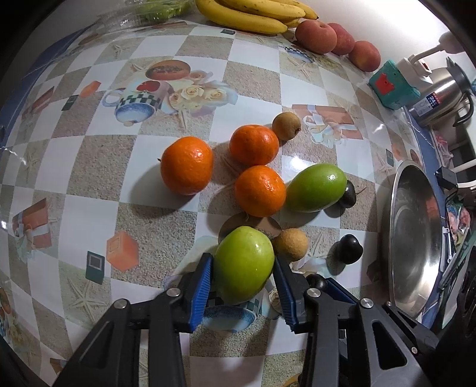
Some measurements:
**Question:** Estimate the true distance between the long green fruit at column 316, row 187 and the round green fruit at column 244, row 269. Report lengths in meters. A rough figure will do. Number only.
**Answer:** 0.08

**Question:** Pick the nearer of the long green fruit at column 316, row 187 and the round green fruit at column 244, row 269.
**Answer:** round green fruit

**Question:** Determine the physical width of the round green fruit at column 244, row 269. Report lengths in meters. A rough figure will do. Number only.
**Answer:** 0.04

